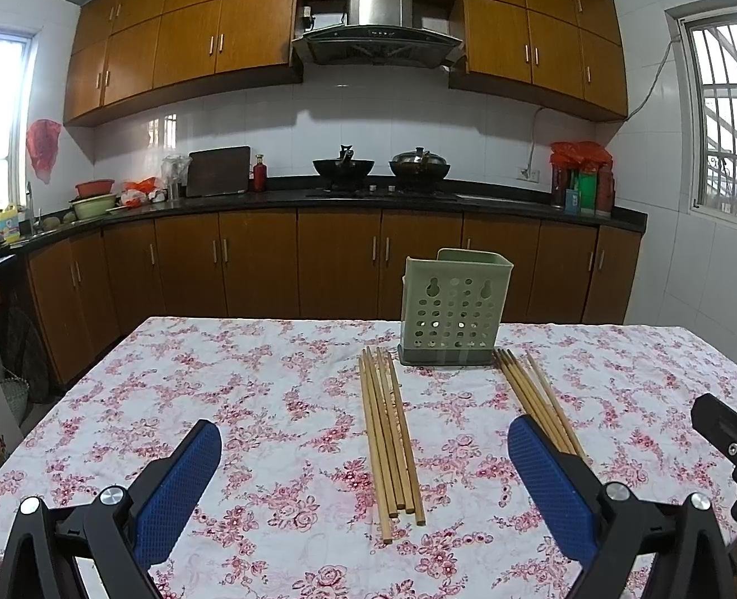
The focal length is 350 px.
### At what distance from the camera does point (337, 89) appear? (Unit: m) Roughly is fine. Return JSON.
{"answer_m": 1.8}

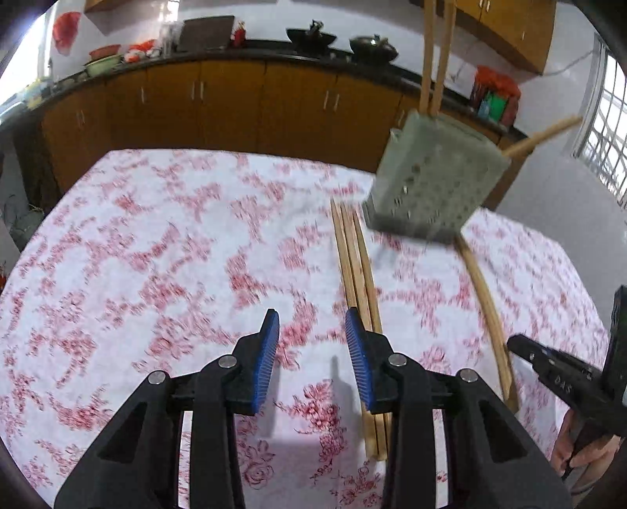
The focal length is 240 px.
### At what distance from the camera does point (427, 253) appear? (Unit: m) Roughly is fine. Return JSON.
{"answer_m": 0.3}

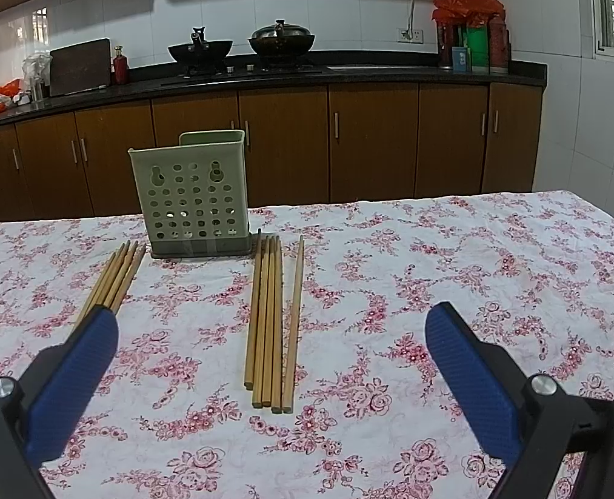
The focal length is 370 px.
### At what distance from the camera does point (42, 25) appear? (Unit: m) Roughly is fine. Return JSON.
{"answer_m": 1.6}

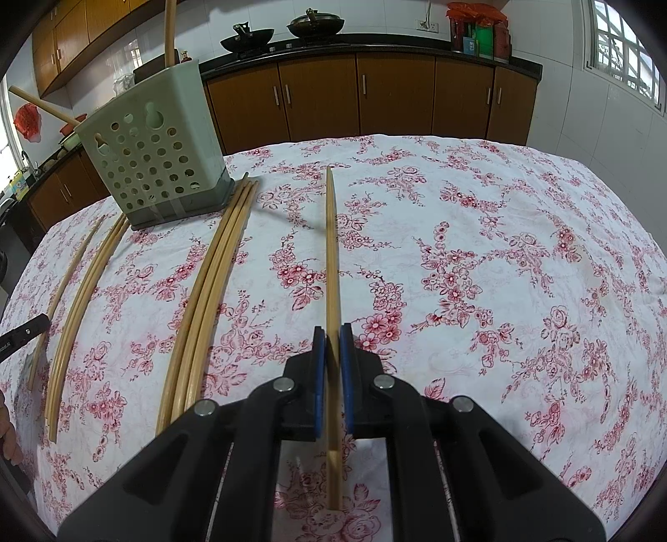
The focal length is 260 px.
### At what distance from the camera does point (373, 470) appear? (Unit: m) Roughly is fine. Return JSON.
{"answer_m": 0.1}

